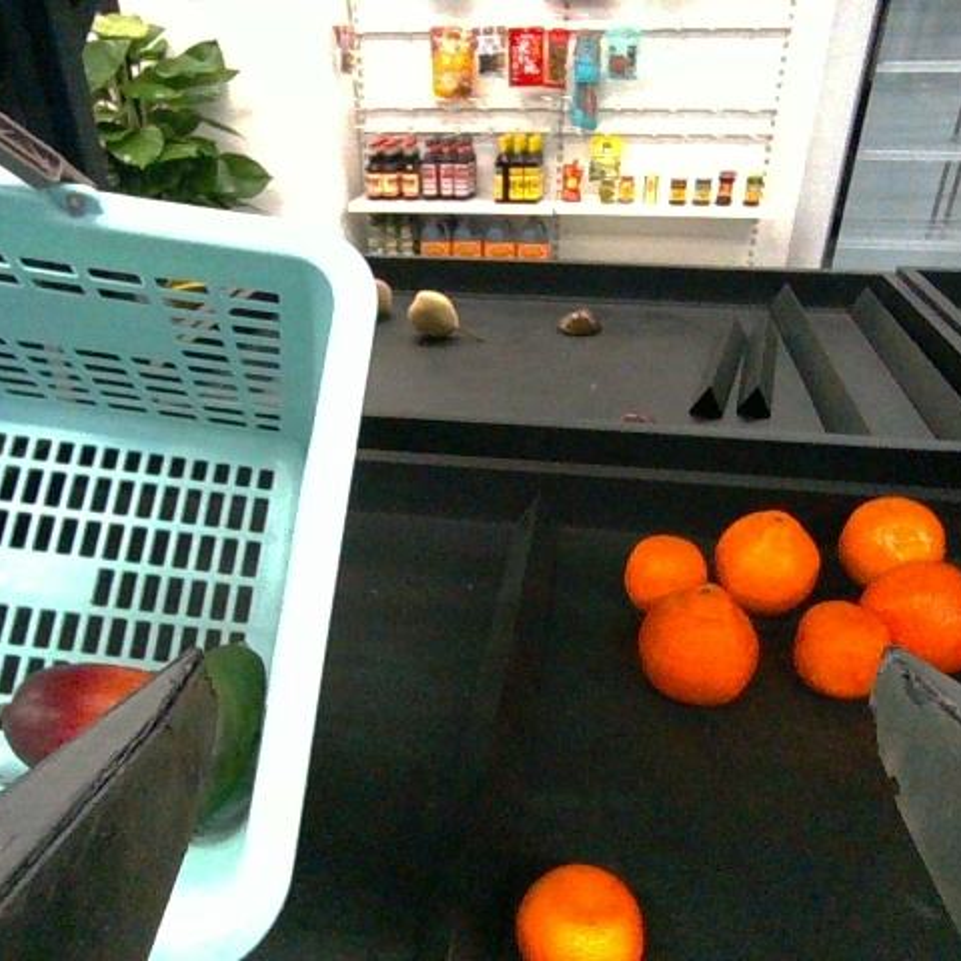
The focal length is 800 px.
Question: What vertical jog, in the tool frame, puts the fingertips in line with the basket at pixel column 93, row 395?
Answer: 10.8 centimetres down.

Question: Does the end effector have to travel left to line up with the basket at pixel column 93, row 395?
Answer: Yes.

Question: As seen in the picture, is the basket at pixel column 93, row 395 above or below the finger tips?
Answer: Above.

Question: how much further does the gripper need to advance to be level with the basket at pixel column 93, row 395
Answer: Roughly 33.8 centimetres.

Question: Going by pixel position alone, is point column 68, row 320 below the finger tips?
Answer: No.

